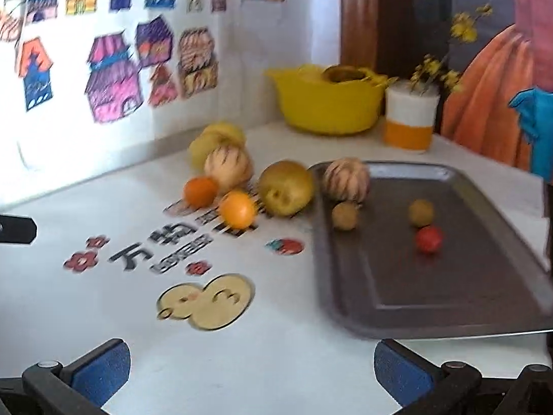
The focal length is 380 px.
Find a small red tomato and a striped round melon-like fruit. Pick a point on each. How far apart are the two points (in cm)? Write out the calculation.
Small red tomato: at (429, 238), depth ≈ 28.8 cm
Striped round melon-like fruit: at (347, 181), depth ≈ 35.3 cm
Offset in the image plane ≈ 7.8 cm
Depth offset = 35.3 - 28.8 = 6.5 cm
Distance = √(offset in the image plane² + depth offset²) = √(7.8² + 6.5²) = 10.2 cm
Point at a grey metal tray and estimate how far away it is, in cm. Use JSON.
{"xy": [485, 285], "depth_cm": 25.5}
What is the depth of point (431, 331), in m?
0.204
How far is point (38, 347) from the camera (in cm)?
21.6
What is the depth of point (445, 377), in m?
0.083
